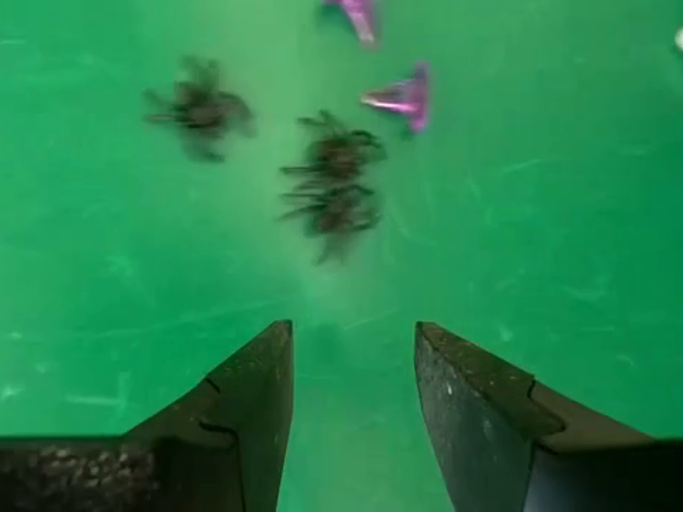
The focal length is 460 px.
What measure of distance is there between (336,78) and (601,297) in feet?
0.426

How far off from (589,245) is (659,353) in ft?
0.175

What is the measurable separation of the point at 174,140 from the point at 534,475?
5.20 inches

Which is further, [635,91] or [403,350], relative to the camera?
[635,91]

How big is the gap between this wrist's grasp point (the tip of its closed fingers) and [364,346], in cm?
5.0

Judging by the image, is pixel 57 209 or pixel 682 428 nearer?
pixel 57 209

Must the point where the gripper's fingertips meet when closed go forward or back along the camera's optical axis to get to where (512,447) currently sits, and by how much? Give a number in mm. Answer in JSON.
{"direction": "back", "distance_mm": 45}

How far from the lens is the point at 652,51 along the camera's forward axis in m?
0.192

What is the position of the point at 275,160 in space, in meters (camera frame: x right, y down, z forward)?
(-0.022, -0.032, 0.152)

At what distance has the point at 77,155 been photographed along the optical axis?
0.137m

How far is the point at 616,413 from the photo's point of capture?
18.3 centimetres

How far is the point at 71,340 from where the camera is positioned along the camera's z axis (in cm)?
13.5

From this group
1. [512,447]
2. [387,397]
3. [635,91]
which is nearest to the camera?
[512,447]

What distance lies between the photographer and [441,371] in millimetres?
89

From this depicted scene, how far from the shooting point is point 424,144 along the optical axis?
0.166 metres

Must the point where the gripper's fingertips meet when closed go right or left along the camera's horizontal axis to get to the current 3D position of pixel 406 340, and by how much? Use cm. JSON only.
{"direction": "right", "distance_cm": 1.9}

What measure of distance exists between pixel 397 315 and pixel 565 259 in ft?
0.231

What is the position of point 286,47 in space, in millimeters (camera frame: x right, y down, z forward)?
(-19, -70, 155)

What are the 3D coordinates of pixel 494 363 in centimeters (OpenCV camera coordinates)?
(2.7, 1.9, 8.4)

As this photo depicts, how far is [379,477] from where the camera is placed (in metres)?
0.158

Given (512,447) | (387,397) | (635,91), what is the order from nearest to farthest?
(512,447)
(387,397)
(635,91)

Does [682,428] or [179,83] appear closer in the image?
[179,83]

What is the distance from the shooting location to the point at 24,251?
0.132 m

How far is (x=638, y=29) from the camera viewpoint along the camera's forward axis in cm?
19.1

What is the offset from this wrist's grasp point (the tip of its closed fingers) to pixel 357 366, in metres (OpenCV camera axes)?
(0.002, 0.017, 0.047)

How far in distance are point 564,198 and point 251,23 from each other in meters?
0.130
